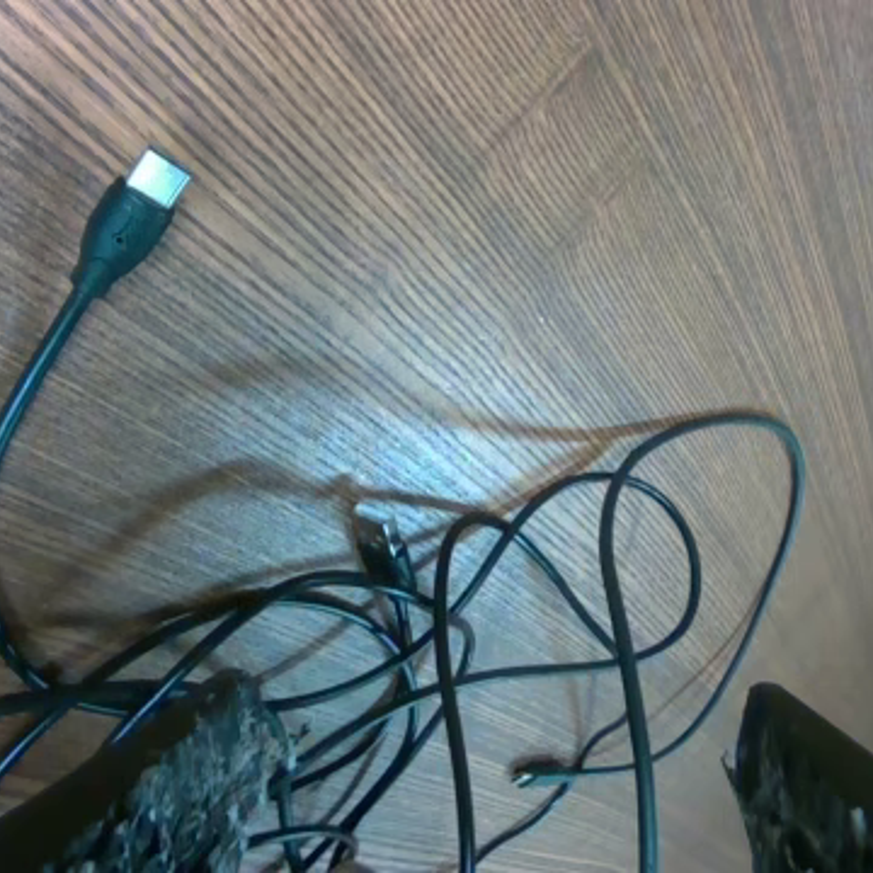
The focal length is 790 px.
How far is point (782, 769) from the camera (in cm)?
8.4
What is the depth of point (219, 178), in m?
0.150
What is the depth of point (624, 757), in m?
0.396
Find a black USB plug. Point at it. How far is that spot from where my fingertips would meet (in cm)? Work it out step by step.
Where the fingertips would meet: at (503, 717), depth ≈ 9.5 cm
Black USB plug: at (129, 219), depth ≈ 14.1 cm
Forward = object depth − fingertip depth = 14.1 − 9.5 = 4.6 cm
Right of the fingertips ≈ -6.8 cm
Down from the fingertips ≈ -7.3 cm
Total distance = √(forward² + right² + down²) = √(4.6² + (-6.8)² + (-7.3)²) = 11.0 cm
